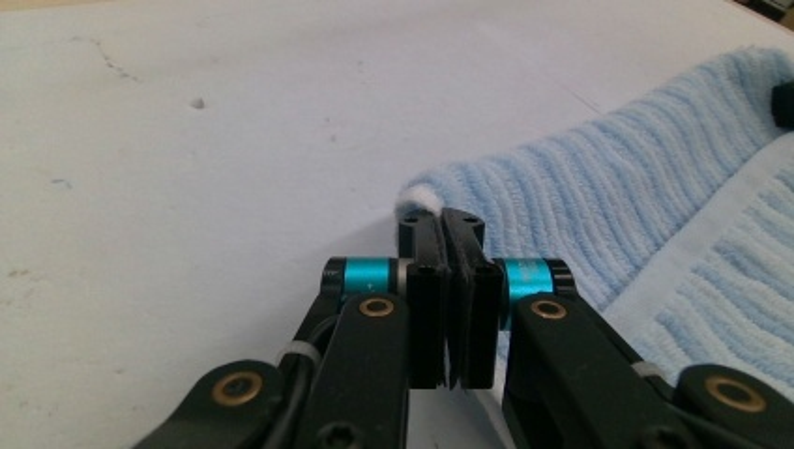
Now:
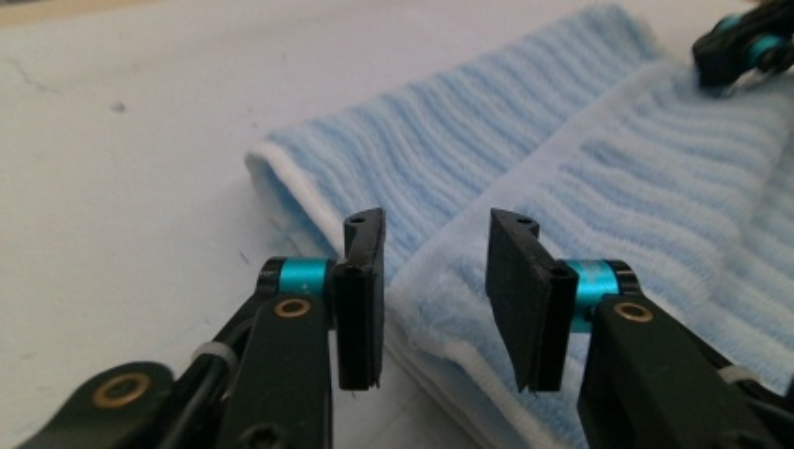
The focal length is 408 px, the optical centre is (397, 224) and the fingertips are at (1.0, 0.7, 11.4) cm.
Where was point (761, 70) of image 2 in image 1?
out of view
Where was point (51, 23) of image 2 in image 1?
[132, 4]
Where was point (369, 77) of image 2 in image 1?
[446, 97]
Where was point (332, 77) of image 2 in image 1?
[409, 93]
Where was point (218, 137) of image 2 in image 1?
[297, 147]
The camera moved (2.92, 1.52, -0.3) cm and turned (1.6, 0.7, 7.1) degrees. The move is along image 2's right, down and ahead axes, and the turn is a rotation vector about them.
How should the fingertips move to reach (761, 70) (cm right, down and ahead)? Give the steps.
Match in image 1: out of view, so can't triangulate
Depth ~ 20.2 cm
Right of the camera ~ 18.2 cm
Down from the camera ~ -7.7 cm
Offset = (right, down, depth) - fingertips = (18.2, -7.7, 20.2) - (1.0, 0.7, 11.4) = (17.2, -8.4, 8.8) cm
Between the fingers? no
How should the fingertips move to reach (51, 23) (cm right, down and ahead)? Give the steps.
Match in image 1: (132, 4)
Lens distortion: small
With the camera's turn undone = (132, 4) rotated by (-1.6, -0.7, -7.1) degrees = (104, 51)
Disparity in x = 104 - 51 = 53 px
Pixels from centre = 104 - 397 = -293 px
Depth = (focal length * move right - pixels from centre * move ahead) / disparity = (408 * 2.92 - (-293) * (-0.3)) / 53 = (1191.36 - 87.9) / 53 = 1103.46 / 53 = 20.8 cm
Right of the camera ~ -17.8 cm
Down from the camera ~ -10.4 cm
Offset = (right, down, depth) - fingertips = (-17.8, -10.4, 20.8) - (1.0, 0.7, 11.4) = (-18.8, -11.1, 9.4) cm
Between the fingers? no
